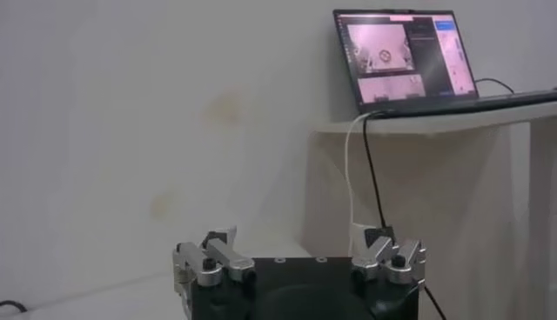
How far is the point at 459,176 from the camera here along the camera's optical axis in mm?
823

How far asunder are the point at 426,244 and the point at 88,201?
0.836 meters

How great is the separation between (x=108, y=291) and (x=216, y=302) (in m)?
0.538

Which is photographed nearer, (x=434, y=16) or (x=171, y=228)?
(x=171, y=228)

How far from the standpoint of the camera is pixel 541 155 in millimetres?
661

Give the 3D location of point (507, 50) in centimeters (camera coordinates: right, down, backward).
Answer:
(68.6, -34.9, -85.8)

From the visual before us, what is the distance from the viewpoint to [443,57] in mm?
697

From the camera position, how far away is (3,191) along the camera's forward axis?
49.4 centimetres

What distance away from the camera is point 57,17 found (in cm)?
49.3

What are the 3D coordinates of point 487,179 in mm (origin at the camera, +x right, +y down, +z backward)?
(629, 43, -863)

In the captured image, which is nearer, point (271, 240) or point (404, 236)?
point (271, 240)

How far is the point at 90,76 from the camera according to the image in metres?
0.517

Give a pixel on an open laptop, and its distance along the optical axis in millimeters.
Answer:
(404, 56), 667 millimeters

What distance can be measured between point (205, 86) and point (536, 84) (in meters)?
1.034

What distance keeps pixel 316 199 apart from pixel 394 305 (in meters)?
0.561

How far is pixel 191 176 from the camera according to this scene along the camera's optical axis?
1.941ft

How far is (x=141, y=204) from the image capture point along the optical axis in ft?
1.854

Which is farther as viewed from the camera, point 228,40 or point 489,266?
point 489,266
